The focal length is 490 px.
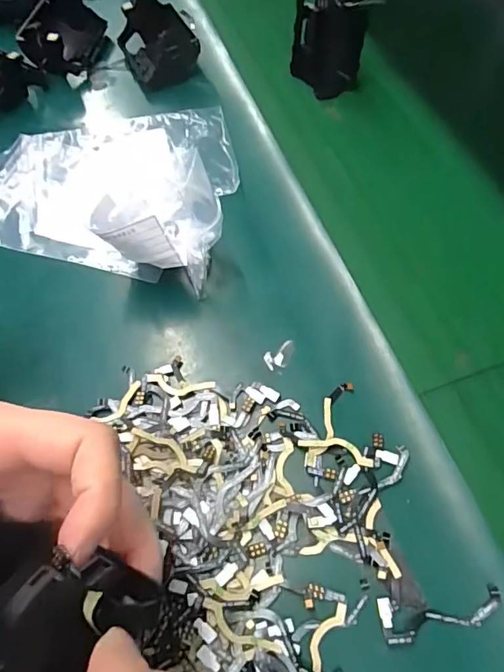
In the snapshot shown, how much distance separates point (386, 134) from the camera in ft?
1.207

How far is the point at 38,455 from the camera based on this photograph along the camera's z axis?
164 millimetres

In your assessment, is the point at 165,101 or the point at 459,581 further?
the point at 165,101

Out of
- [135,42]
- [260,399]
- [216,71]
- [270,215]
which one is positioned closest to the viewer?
[260,399]

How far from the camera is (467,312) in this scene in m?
0.297

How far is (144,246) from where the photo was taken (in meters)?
0.267

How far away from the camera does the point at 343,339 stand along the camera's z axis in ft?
0.894

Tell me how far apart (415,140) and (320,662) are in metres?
0.334

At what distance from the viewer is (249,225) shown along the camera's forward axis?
0.325 metres

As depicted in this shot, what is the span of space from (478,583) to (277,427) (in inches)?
4.44

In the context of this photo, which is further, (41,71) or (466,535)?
(41,71)

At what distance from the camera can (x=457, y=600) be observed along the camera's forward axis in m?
0.213

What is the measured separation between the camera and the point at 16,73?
38.5cm

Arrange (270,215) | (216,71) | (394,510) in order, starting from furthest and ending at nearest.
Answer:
(216,71) > (270,215) > (394,510)

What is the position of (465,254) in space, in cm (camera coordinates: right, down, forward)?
(13.8, -5.2, 31.5)

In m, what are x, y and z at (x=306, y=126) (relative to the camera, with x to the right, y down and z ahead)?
(0.043, -0.165, 0.386)

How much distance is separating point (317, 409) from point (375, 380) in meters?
0.035

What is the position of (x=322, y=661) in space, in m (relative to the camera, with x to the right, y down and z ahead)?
(0.030, 0.137, 0.206)

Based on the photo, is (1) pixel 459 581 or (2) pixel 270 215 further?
(2) pixel 270 215

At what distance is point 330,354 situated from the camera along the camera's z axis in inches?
10.65

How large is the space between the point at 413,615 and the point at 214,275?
8.32 inches

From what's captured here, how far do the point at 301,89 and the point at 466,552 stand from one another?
0.364 meters

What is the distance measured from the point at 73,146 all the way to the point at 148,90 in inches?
3.25
